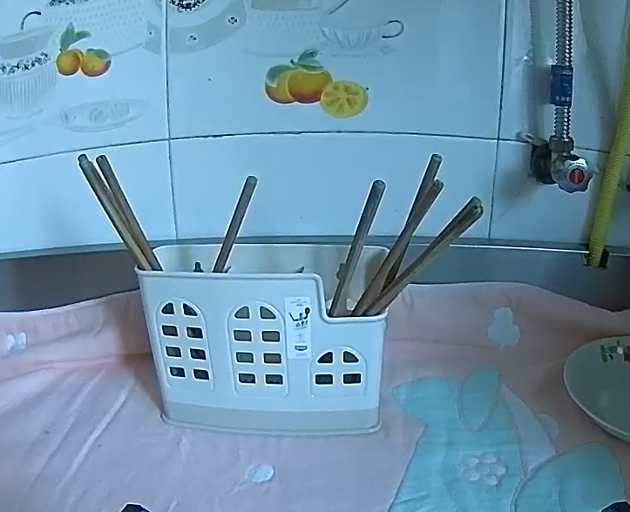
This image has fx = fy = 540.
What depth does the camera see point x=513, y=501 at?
13.3 inches.
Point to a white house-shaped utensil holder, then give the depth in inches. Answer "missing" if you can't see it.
x=270, y=349, 15.8 inches
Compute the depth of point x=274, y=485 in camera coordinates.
14.4 inches.
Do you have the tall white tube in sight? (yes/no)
No.
